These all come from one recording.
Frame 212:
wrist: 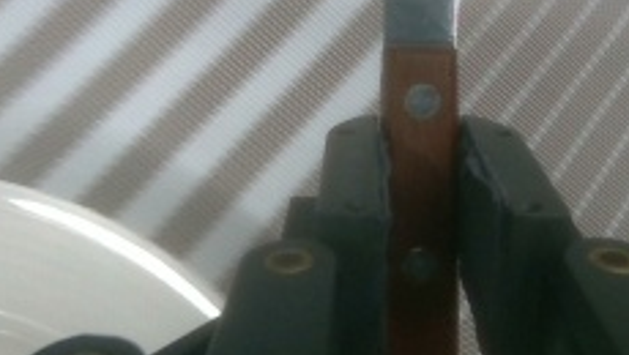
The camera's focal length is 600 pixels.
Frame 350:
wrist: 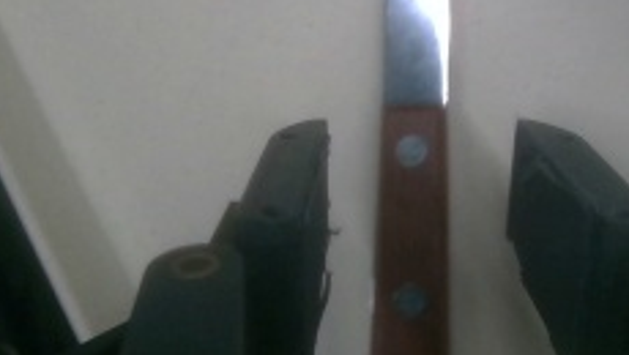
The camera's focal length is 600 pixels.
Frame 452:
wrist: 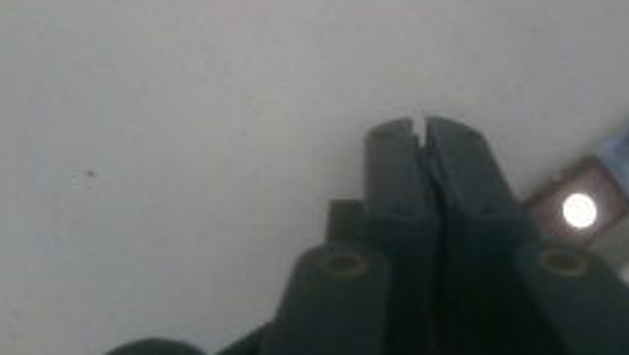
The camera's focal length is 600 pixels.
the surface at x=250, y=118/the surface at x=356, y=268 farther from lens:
surface at x=250, y=118
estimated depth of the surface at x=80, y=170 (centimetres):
12.7
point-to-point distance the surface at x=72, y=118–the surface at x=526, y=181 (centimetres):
9.2
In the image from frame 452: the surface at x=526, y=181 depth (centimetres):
10.2
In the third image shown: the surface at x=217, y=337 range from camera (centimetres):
10.5
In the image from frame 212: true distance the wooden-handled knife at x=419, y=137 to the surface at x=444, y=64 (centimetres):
1.2
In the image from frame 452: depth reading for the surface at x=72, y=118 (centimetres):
12.7
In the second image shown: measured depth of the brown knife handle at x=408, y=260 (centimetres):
12.5
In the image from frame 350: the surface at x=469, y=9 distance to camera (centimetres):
12.5
